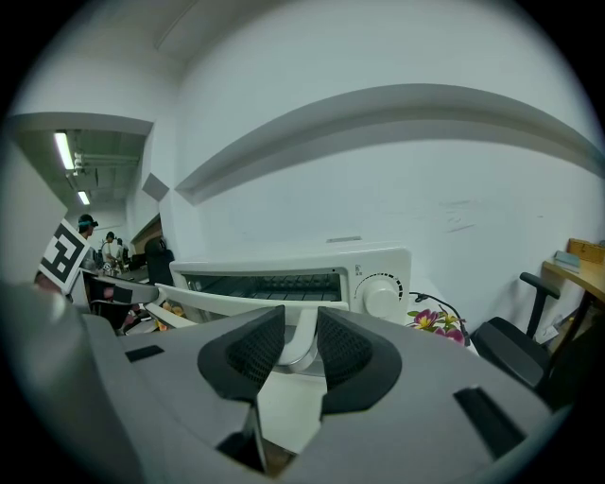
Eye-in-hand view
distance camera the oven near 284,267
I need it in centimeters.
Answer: 16.5 cm
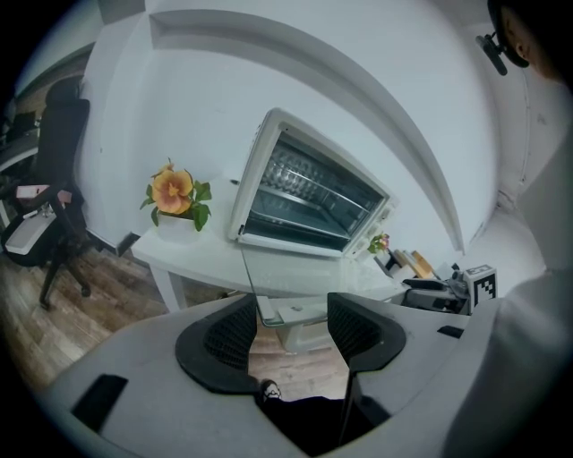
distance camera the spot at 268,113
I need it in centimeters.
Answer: 15.8 cm
